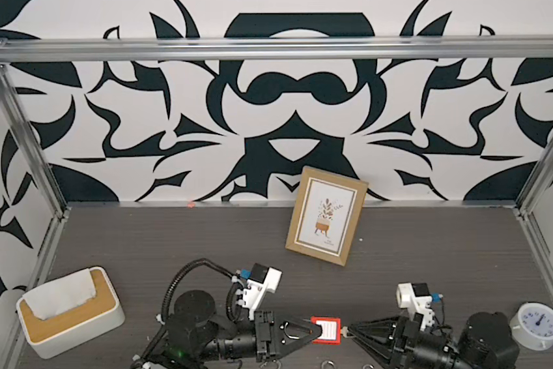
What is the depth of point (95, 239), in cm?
121.6
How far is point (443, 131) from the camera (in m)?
1.138
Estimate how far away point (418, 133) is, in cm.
114.1
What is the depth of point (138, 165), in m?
1.194
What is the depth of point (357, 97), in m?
1.065
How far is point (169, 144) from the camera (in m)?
1.151
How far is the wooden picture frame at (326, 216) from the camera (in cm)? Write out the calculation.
Actual span ≈ 15.3 cm
Endpoints: (292, 208), (359, 225)
Span in the image = √((359 − 292)² + (225 − 208)²) = 69 px
Focal length ≈ 490 px
Depth = focal length × actual span / span in the image = 490 × 15.3 / 69 = 108.7 cm
